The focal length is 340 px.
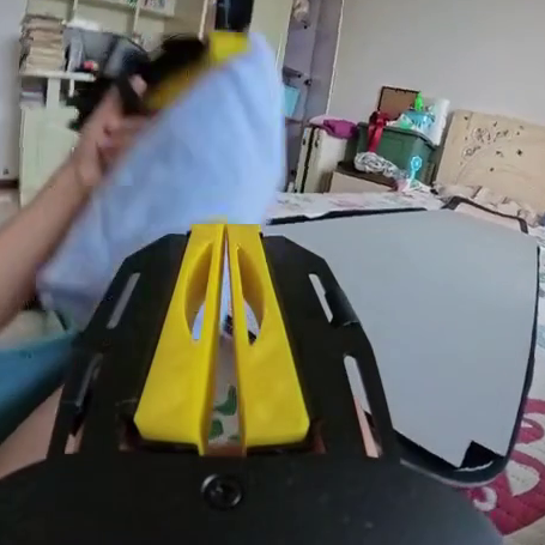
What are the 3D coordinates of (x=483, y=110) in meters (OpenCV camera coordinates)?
(1.852, -1.309, 2.417)

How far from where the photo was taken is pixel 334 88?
3.372 m

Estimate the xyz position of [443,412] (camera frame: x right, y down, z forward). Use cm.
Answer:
(16.0, 13.1, 28.5)

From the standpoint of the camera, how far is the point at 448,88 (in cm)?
258.4

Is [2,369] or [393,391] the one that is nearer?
[393,391]

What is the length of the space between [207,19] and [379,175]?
2130 mm

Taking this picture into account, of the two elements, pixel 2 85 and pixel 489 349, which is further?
pixel 2 85

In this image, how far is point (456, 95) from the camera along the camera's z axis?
254.1cm

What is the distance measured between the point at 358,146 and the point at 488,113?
3.985 feet

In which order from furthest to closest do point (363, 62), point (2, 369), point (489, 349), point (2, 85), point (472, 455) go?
point (363, 62) > point (2, 85) > point (2, 369) > point (489, 349) > point (472, 455)

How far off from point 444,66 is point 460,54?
7.47 inches

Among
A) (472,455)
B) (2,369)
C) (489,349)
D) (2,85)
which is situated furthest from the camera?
(2,85)

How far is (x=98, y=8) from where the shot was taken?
234.5 cm

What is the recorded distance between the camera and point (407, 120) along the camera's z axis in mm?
2602

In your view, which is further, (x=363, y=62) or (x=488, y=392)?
(x=363, y=62)

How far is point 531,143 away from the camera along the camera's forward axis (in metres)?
2.176

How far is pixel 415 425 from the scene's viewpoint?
26.7 centimetres

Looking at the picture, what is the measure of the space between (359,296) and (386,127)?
8.732 feet

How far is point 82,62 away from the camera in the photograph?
2220 millimetres

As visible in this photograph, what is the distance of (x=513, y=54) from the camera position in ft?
6.931

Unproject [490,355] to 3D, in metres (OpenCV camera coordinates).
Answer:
(0.277, 0.109, 0.383)

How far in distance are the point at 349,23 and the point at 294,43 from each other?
67.4cm

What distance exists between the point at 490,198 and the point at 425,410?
252.2cm
